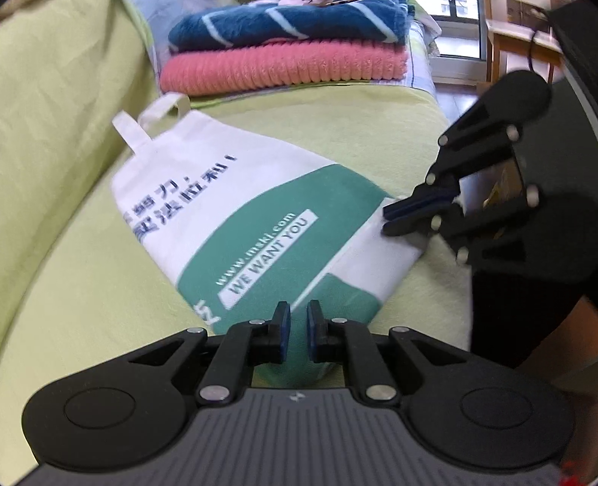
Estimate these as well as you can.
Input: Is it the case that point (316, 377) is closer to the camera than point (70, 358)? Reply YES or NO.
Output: YES
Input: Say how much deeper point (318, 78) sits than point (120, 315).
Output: about 21.6 centimeters
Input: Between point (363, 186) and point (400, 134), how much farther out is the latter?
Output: about 7.6 centimeters
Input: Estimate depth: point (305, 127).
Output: about 34.5 centimeters
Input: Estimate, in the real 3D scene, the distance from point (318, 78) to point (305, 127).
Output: about 15.0 centimeters
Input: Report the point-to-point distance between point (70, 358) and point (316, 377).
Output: about 23.5 centimeters
